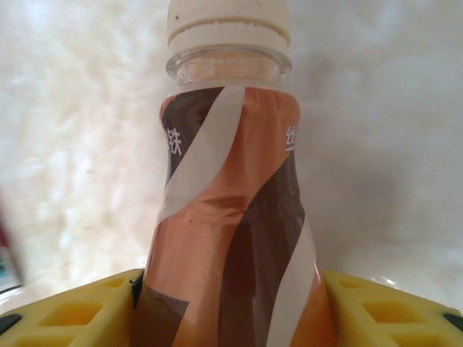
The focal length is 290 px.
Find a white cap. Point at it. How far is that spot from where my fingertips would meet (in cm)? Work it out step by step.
Where the fingertips would meet: at (233, 284), depth ≈ 9.3 cm
White cap: at (200, 23), depth ≈ 7.4 cm
Forward = object depth - fingertip depth = 7.4 - 9.3 = -1.9 cm
Right of the fingertips ≈ -0.9 cm
Down from the fingertips ≈ -7.6 cm
Distance = sqrt(forward^2 + right^2 + down^2) = sqrt((-1.9)^2 + (-0.9)^2 + (-7.6)^2) = 7.9 cm
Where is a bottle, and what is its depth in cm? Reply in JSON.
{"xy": [230, 278], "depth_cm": 6.7}
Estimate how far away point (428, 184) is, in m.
0.094
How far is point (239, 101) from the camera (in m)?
0.072
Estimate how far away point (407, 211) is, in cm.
9.8
